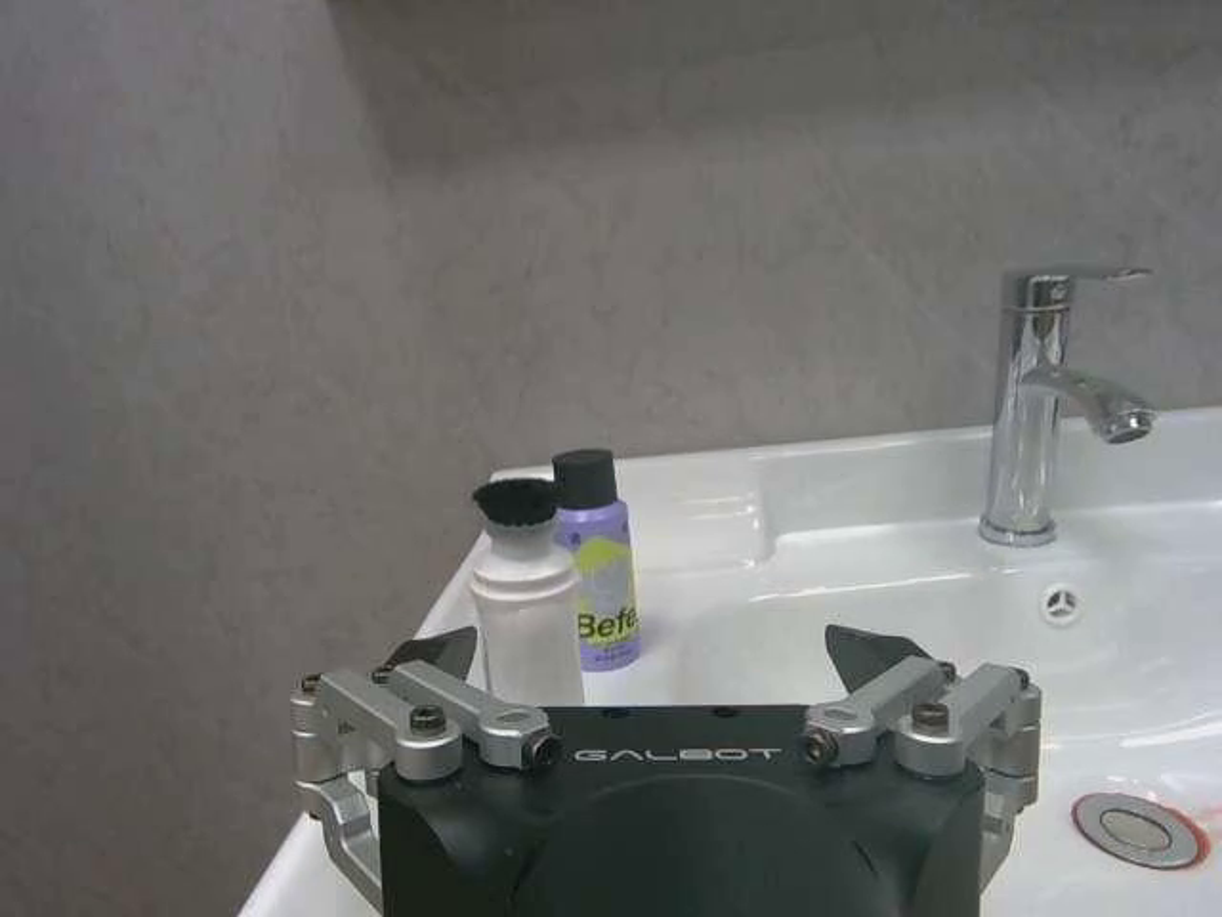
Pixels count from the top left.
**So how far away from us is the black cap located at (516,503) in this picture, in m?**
I'd say 0.265 metres.

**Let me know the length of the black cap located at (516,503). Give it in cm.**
I'd put the black cap located at (516,503) at 2.8 centimetres.

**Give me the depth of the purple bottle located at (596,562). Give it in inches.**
Close to 16.2 inches.

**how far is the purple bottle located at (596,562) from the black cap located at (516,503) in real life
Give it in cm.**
Roughly 15.3 centimetres.

